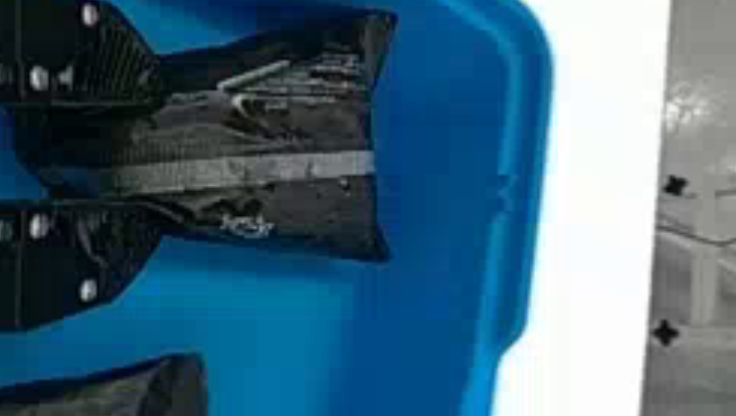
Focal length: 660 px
Are the camera and pixel 236,251 less than 0.12m apart? Yes or no? No.
which is deeper pixel 167,363 or pixel 544,233 Pixel 544,233.
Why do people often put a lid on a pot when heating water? A lid keeps the heat in, so the water boils sooner.
depth of pixel 511,251
No need to be exact. 0.23m.
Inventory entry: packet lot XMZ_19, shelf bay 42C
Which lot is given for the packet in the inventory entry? The packet's lot is XMZ_19.
For this photo, is the black packet located at 245,143 or pixel 423,16 closer to the camera? The black packet located at 245,143.
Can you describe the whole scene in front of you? I'm looking into a blue plastic bin with rounded corners, and two black gripper fingers reach in from the left around a dark, shiny packet. Part of another dark item shows at the bottom left. To the right of the bin there is a bright white surface, and beyond it a grey area with small dark cross-like shapes.
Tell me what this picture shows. My gripper's two black fingers are closed around a dark packet over a blue plastic bin, with part of another dark item at the bottom.
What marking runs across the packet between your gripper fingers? A lighter grey stripe runs along it.
